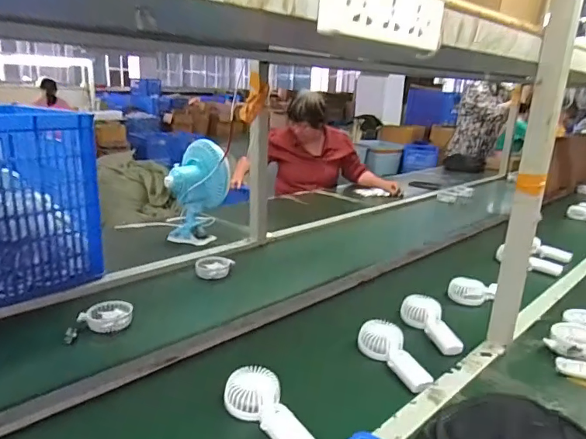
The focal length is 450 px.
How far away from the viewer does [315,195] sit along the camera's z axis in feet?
8.395

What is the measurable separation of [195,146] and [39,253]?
0.651 meters

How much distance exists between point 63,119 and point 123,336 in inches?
20.27

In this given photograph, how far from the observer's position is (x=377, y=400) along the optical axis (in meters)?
0.778

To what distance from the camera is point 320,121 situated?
2.482 metres

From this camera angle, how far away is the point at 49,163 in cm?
105.2

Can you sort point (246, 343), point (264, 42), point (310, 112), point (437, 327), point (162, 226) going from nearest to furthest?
point (246, 343) < point (437, 327) < point (264, 42) < point (162, 226) < point (310, 112)

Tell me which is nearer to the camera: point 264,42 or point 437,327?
point 437,327

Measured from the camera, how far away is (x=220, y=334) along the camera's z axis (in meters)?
0.921

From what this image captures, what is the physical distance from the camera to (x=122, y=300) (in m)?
1.043

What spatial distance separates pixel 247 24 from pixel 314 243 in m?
0.840

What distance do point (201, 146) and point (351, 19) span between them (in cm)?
117.0

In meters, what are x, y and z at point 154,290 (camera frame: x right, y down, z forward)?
(-0.346, 0.177, 1.134)

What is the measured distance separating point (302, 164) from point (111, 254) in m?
1.212

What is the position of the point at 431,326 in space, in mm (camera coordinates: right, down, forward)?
(309, 238, 1011)

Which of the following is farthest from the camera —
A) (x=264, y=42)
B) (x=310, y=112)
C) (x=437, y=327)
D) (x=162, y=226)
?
(x=310, y=112)

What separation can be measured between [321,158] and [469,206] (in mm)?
833

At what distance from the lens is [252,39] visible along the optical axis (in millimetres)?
1438

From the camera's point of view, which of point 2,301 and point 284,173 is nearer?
point 2,301

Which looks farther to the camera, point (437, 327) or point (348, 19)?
point (437, 327)

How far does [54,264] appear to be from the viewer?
110.4 cm

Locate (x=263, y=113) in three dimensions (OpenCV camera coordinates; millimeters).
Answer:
(-93, -336, 1441)

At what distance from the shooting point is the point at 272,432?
2.232ft
